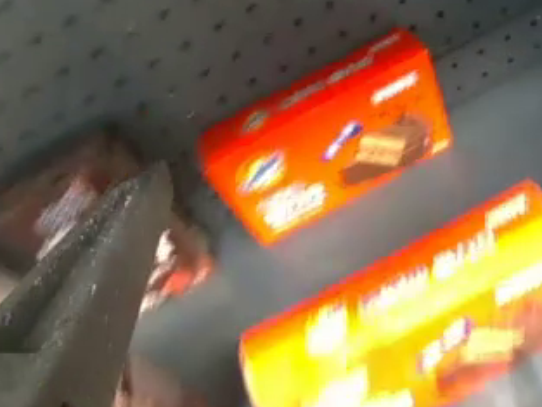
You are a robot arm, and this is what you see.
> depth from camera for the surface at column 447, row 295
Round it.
26 cm
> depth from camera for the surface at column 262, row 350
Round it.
28 cm
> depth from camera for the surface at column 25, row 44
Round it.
36 cm
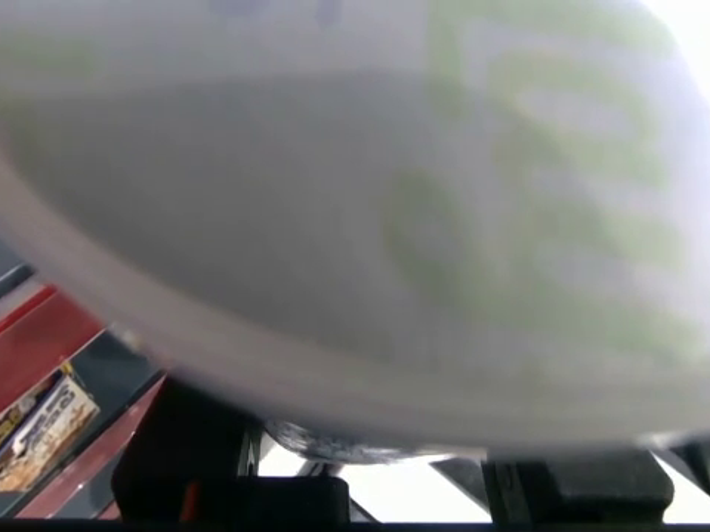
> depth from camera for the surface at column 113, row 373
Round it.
53 cm
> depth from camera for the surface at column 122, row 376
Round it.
53 cm
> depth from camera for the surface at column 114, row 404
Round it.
52 cm
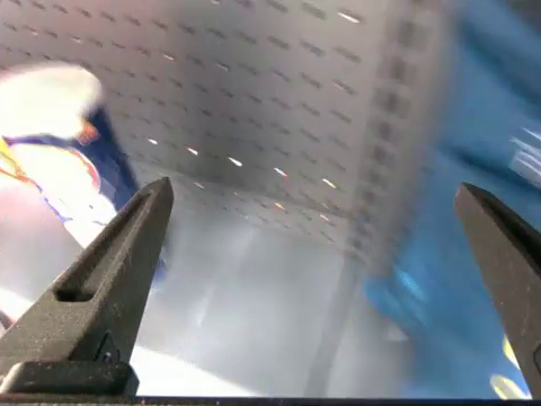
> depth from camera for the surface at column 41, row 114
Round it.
24 cm
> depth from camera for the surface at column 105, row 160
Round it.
27 cm
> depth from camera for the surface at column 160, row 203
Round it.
11 cm
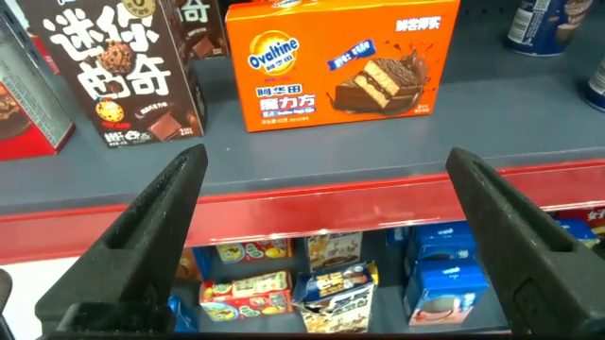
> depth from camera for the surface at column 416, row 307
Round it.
49 cm
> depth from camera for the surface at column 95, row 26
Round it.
21 cm
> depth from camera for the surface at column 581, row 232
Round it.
52 cm
